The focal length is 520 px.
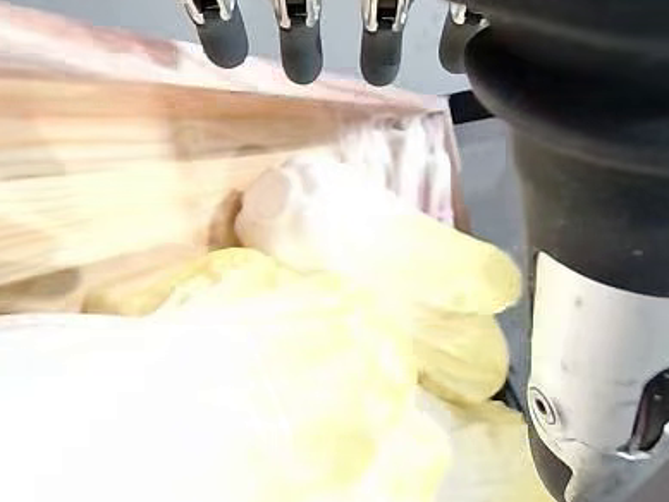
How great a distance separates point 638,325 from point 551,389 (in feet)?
0.083

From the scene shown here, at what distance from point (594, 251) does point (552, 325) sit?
0.020 metres

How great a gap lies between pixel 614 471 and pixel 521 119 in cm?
7.6

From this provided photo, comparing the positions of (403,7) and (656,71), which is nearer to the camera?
(656,71)

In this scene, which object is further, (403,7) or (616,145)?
(403,7)

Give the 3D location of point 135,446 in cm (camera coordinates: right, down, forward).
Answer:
(-5.2, 5.1, 14.4)

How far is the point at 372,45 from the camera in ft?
0.624

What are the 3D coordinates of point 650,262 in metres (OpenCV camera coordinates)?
(0.043, 0.001, 0.070)

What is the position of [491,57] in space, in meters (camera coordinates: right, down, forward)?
(0.021, -0.026, 0.067)

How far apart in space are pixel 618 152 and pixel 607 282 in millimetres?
25

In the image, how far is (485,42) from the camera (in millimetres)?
68

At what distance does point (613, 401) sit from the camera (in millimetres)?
91

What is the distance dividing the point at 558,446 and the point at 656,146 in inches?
2.81

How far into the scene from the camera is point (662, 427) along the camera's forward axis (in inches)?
3.65

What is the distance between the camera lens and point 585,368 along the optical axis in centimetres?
9.0

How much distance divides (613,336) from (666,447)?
1.27 inches

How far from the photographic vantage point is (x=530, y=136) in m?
0.068

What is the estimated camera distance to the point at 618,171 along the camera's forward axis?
0.062 metres

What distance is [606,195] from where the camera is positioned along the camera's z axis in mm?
67

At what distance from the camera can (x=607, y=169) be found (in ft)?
0.206
